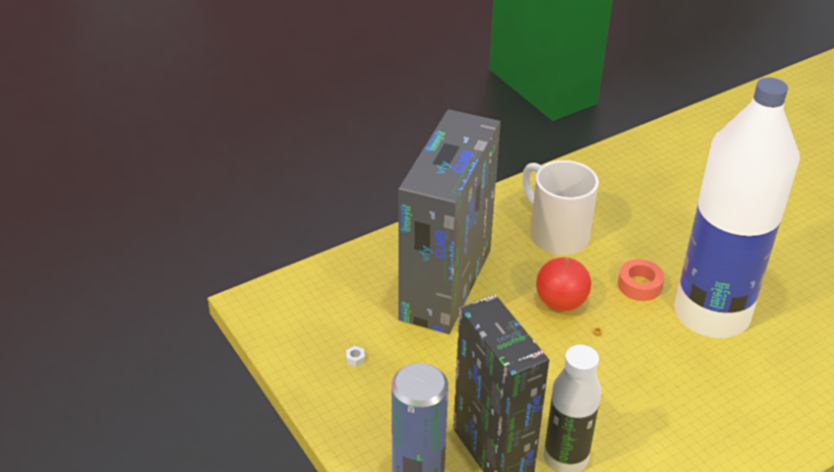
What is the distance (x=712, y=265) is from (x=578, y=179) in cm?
23.1

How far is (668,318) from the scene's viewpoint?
1.27 metres

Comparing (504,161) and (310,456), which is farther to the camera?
(504,161)

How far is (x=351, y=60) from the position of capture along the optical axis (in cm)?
293.1

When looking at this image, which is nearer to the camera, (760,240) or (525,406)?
(525,406)

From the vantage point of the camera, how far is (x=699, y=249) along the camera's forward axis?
119.5cm

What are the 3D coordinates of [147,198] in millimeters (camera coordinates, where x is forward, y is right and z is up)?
(2491, -609, 85)

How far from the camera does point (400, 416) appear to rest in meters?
1.02

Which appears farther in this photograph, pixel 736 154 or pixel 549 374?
pixel 549 374

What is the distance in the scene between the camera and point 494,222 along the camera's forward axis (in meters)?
1.40

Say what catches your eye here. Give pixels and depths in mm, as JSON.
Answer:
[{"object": "can", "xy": [419, 419], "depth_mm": 1016}, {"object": "box", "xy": [498, 387], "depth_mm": 1007}]

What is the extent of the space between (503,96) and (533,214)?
149.6 centimetres

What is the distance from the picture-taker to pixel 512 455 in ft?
3.46

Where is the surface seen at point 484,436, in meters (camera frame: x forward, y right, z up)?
(1.075, 0.066, -0.195)

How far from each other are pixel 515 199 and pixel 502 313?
428 millimetres

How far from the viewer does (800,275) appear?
4.367 feet

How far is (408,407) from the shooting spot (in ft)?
3.31

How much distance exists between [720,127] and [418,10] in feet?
5.58
